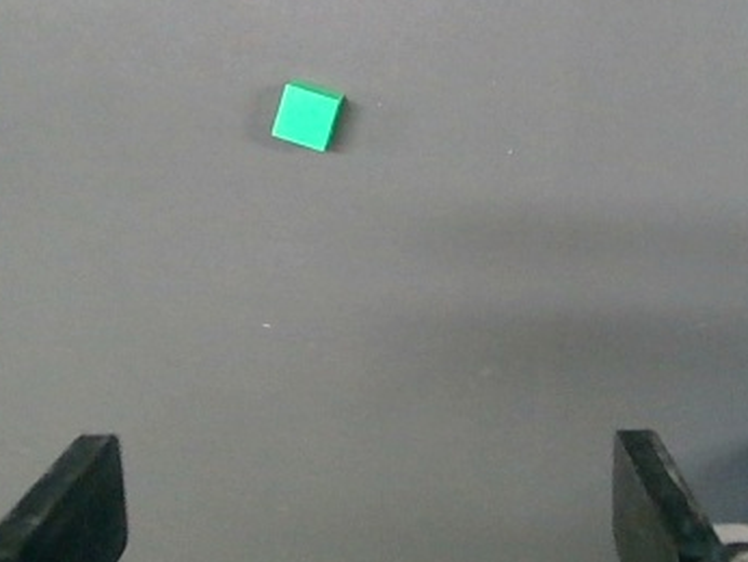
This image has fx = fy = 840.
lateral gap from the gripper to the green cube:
3 in to the left
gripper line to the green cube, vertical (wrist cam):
3 in up
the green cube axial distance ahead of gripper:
16 in
